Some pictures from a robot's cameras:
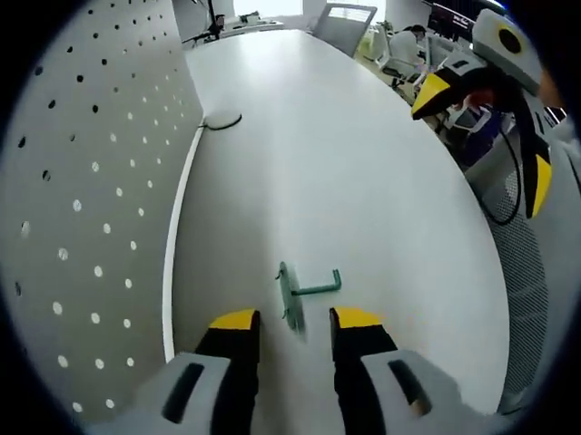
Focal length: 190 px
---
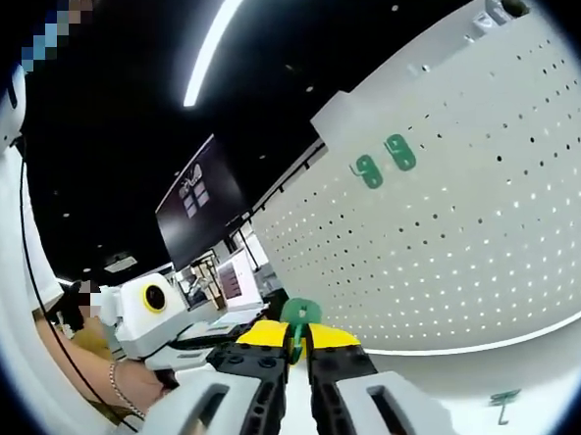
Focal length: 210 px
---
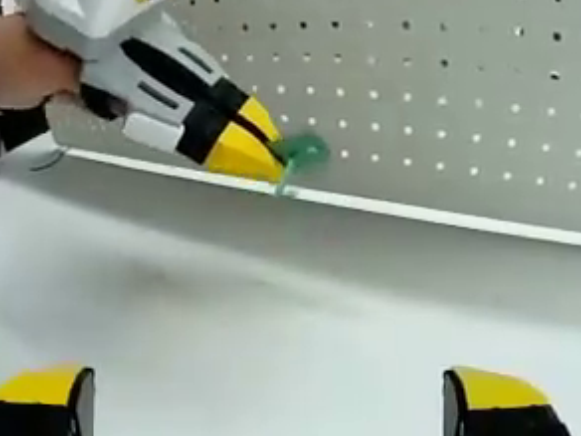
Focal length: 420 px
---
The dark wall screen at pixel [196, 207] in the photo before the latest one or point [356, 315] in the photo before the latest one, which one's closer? point [356, 315] in the photo before the latest one
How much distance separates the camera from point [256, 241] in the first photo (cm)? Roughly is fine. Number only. 15
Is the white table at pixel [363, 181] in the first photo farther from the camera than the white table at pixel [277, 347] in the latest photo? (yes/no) No.
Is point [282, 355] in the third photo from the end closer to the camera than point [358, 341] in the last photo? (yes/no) Yes.
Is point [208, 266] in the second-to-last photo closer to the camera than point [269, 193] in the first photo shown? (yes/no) No.
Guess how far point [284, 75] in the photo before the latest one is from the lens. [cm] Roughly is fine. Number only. 218
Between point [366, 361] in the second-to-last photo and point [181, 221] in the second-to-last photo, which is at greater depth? point [181, 221] in the second-to-last photo
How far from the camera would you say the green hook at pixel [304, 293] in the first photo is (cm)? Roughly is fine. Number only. 13
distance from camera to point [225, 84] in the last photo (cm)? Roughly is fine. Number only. 25
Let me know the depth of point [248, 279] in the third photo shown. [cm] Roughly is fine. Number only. 30
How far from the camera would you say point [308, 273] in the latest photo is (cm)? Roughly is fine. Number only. 30
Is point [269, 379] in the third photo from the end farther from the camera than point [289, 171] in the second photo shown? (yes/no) No.
